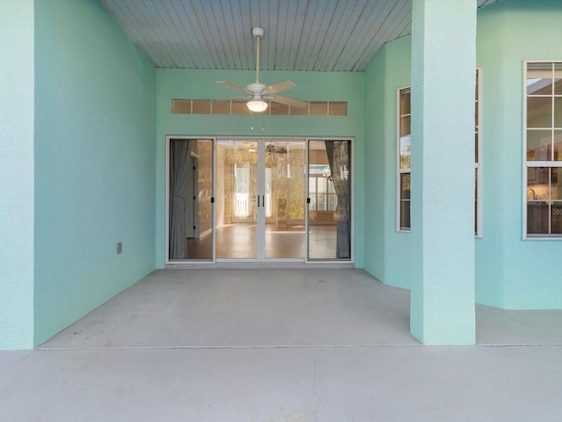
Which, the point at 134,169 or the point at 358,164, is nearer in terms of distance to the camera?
the point at 134,169

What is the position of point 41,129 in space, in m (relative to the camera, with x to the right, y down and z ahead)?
(-1.93, -0.65, 2.50)

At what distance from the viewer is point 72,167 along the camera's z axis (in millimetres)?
2930

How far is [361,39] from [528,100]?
2.11 metres

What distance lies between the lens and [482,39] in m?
3.56

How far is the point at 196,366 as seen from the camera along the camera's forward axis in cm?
220

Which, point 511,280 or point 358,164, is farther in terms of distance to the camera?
point 358,164

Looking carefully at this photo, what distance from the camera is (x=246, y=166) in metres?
5.76

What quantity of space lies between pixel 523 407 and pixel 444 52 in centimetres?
248

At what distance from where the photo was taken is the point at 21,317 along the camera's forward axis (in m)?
2.41

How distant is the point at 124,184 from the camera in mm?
4111

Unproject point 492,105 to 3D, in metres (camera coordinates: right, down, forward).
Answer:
(2.31, -1.16, 3.52)

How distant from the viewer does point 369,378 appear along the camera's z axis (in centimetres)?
209

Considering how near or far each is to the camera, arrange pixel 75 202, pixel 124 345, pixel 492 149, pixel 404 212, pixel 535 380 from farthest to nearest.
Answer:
pixel 404 212, pixel 492 149, pixel 75 202, pixel 124 345, pixel 535 380

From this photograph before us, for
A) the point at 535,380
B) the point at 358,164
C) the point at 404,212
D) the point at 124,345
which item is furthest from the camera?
the point at 358,164

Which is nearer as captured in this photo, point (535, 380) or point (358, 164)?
point (535, 380)

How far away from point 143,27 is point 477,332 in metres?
4.96

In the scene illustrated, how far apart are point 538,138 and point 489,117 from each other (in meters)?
0.57

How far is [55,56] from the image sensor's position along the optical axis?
267 cm

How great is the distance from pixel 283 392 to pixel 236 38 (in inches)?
165

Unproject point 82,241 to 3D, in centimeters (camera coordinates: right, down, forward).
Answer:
(-199, 31, 311)

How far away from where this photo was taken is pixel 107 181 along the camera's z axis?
3.61m

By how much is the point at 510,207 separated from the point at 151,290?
434cm
